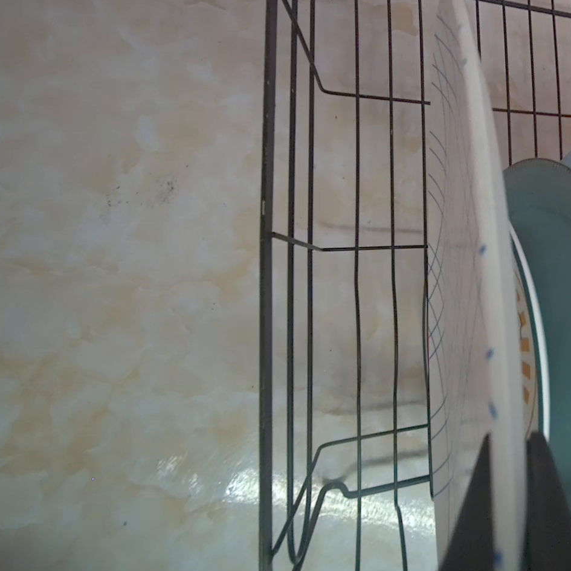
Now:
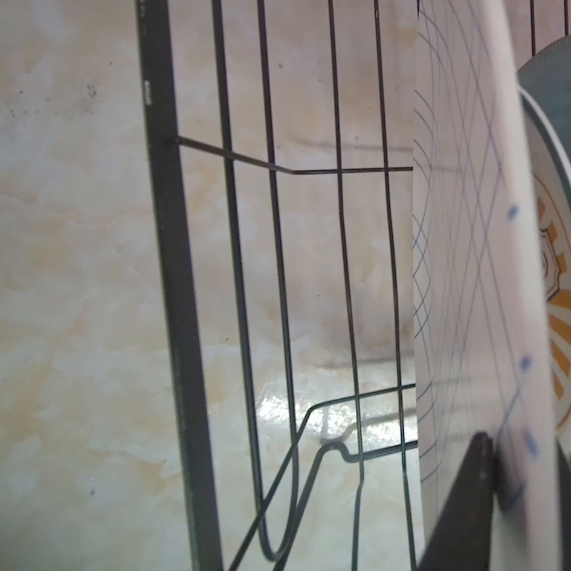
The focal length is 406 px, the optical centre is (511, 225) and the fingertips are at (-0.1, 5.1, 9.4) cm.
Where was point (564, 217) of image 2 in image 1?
[521, 288]
